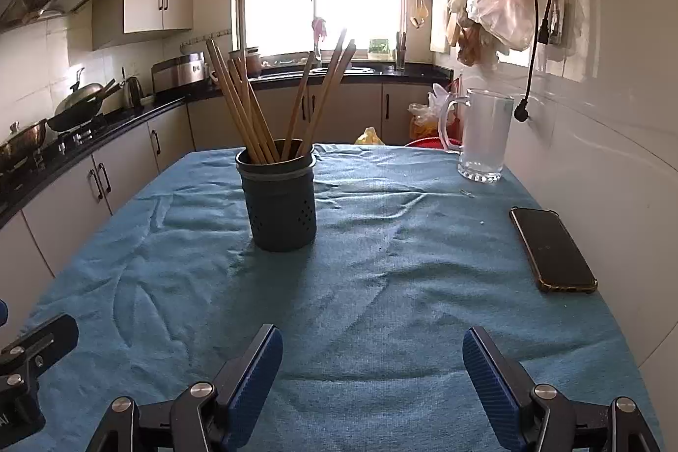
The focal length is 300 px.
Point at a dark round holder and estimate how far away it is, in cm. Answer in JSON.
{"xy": [280, 190], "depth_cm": 27.5}
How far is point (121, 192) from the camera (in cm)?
93.5
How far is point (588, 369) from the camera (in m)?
0.196
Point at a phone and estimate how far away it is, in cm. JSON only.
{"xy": [558, 265], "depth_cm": 29.6}
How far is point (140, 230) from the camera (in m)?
0.344
